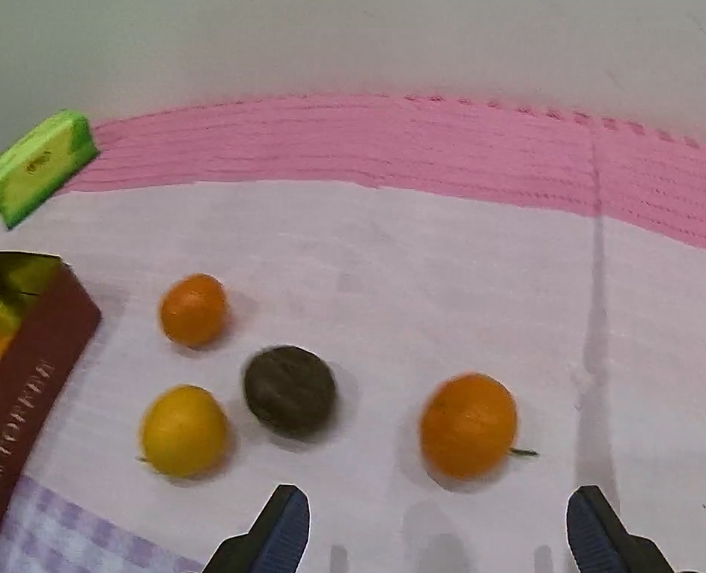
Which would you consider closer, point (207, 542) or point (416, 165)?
point (207, 542)

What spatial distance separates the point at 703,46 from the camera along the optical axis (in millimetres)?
254

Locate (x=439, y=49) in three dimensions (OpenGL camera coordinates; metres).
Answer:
(0.063, 0.206, -0.354)

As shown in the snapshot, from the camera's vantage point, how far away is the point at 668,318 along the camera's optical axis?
0.198m

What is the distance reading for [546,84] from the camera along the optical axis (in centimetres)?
34.0

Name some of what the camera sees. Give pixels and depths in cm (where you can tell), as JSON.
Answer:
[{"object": "yellow citrus", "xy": [184, 429], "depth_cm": 16.6}, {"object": "dark round fruit", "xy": [289, 392], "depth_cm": 17.3}, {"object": "small orange", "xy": [194, 310], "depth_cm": 21.4}, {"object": "green tissue box", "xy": [38, 166]}, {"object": "gold tin", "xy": [3, 420]}, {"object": "tablecloth", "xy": [703, 331], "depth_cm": 18.9}]

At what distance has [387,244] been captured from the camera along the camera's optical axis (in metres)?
0.261

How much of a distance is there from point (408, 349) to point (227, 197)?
0.190 metres

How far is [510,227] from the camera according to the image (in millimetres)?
258

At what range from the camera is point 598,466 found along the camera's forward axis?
0.509 ft

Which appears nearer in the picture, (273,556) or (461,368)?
(273,556)

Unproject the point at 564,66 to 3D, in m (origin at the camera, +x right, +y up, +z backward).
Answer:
(0.163, 0.192, -0.324)

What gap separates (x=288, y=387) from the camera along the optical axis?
0.575 ft

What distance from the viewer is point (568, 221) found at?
25.5 centimetres

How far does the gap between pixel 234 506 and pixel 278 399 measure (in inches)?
2.02

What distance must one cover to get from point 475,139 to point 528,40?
104 millimetres

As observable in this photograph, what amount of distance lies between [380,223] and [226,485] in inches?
6.69

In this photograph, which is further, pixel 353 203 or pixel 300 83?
pixel 300 83
